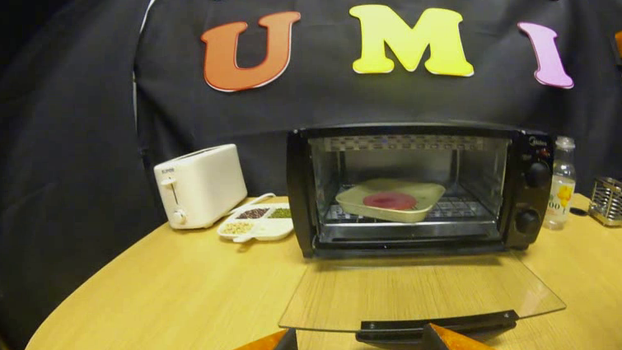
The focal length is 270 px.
### Is the distance from the camera to the red food @ (390,201) smaller than the distance from the camera to the oven door @ (418,290)?
No

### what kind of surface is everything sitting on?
a light wood-look table

### Quick one: depth of the white toaster @ (199,184)? In cm, please.
Maybe 48.7 cm.

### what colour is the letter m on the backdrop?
the letter m is yellow.

### distance the white toaster @ (199,184) and the surface at (173,221)
In cm, please.
11.2 cm or so.

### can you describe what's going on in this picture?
a black toaster oven sits on a table with its glass door hanging open and a shallow dish with something reddish-pink inside. to the left there's a white toaster and a divided dish holding small bits of food, and a clear bottle and a metal grater-like thing are on the right. big colourful letters hang on a dark cloth behind it all.

